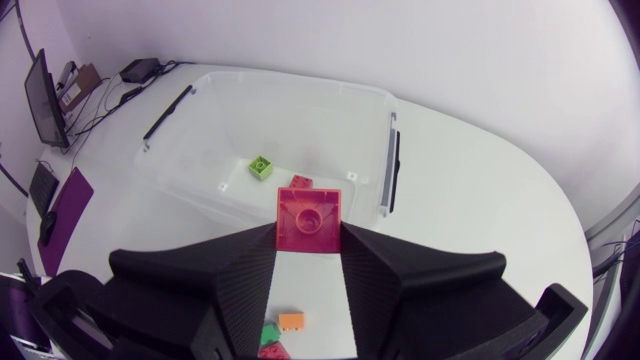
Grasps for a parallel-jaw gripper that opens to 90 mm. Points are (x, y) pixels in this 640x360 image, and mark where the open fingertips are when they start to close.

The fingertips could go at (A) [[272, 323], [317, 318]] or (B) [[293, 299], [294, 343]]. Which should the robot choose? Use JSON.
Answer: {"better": "B", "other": "blocked"}

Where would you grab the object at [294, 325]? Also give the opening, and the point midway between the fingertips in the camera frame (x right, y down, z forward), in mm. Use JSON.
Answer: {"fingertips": [[292, 306], [295, 336]], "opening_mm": 45, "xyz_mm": [-23, 205, 255]}

